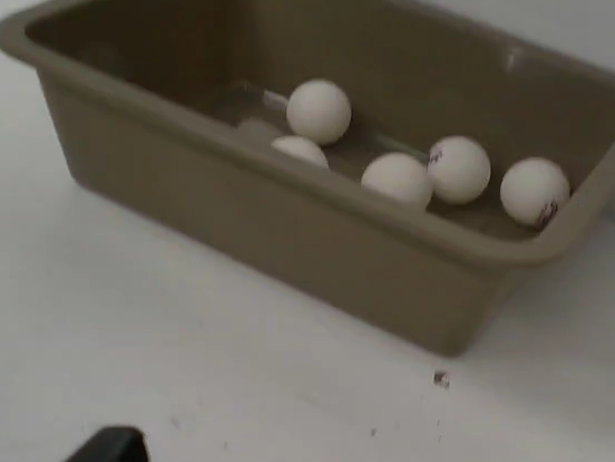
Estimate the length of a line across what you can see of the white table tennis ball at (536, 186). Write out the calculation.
True size ≈ 3.9 cm
Edges: (509, 214), (557, 166)
Apparent size = √((557 - 509)² + (214 - 166)²) = 68 px
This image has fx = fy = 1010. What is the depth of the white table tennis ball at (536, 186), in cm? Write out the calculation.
Distance from the camera = focal length · true size / apparent size = 1010 · 3.9 / 68 = 57.9 cm
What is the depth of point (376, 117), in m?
0.654
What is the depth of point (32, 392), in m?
0.428
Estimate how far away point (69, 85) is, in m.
0.480
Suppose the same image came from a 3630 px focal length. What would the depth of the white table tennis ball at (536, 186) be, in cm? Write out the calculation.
Distance from the camera = focal length · true size / apparent size = 3630 · 3.9 / 68 = 208.2 cm
